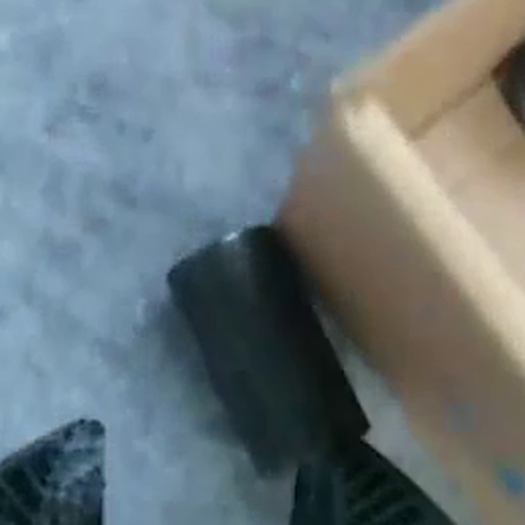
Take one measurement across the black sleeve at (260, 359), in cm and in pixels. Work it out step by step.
True size ≈ 1.8 cm
Opposite edges: (210, 382), (323, 331)
Apparent size = √((323 - 210)² + (382 - 331)²) = 124 px
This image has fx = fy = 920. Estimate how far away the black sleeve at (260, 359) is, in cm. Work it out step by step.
Depth = focal length × true size / apparent size = 920 × 1.8 / 124 = 13.4 cm
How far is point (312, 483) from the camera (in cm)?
11.6
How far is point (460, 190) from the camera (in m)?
0.15
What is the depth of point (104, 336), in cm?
14.3
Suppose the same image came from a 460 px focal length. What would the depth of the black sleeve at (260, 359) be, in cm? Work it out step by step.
Depth = focal length × true size / apparent size = 460 × 1.8 / 124 = 6.7 cm
